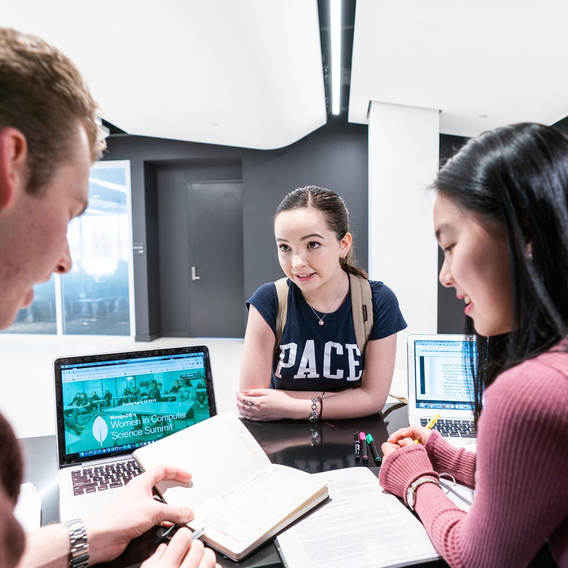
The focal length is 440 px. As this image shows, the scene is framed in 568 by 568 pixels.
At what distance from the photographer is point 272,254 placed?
6034mm

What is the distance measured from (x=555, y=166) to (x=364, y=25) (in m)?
3.31

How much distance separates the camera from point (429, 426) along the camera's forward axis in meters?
1.21

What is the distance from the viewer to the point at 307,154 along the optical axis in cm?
606

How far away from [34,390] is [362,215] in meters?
4.40

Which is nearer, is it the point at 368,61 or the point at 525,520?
the point at 525,520

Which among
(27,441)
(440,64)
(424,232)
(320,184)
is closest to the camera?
(27,441)

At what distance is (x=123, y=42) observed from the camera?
11.3 ft

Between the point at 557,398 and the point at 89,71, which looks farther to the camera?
the point at 89,71

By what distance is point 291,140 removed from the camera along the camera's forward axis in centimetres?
588

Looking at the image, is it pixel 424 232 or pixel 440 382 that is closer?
pixel 440 382

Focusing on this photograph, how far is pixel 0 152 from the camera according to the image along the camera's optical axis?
1.50ft

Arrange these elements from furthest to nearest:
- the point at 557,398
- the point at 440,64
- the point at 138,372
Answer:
the point at 440,64 → the point at 138,372 → the point at 557,398

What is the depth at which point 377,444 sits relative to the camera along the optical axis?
118cm

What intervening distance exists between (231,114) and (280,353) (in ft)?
13.1

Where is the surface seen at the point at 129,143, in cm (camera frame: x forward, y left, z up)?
(630, 223, 202)

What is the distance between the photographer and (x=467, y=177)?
719mm

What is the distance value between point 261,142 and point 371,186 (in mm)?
1695

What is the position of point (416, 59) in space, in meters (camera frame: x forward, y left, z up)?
(3.85, -1.16, 1.96)

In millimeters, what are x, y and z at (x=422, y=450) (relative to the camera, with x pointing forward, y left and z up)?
(907, -291, -350)

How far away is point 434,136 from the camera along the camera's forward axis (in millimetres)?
4894

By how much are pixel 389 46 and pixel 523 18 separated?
98cm

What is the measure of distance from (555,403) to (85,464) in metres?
0.99
